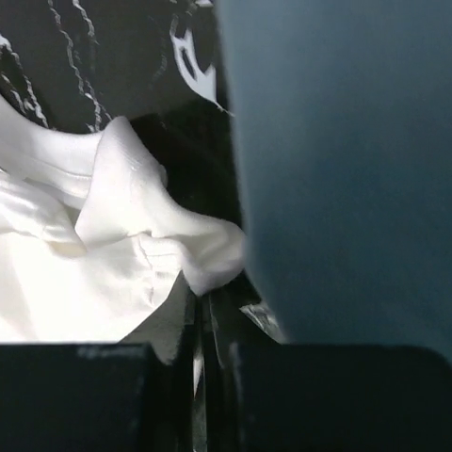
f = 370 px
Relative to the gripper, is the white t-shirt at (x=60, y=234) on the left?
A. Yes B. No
A

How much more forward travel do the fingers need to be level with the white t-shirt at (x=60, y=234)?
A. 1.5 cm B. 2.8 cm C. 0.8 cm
B

